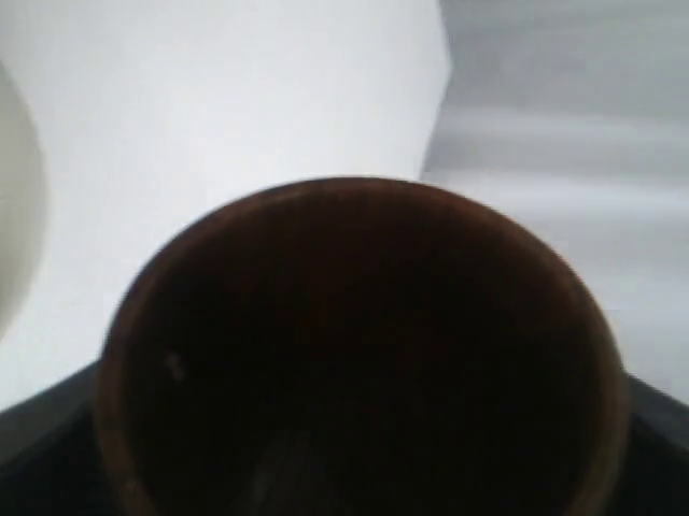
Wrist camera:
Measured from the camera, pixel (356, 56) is 46.0 cm away.
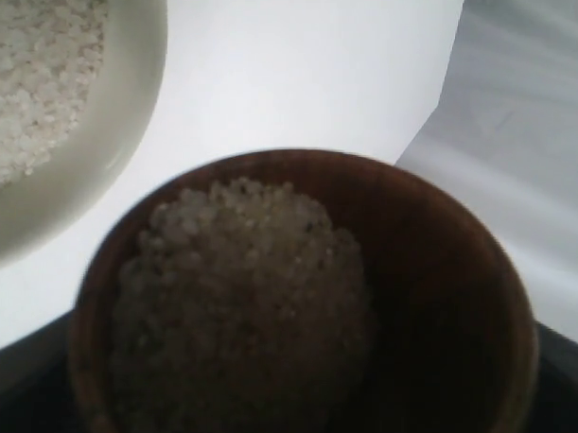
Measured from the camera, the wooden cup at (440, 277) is 9.4 cm away.
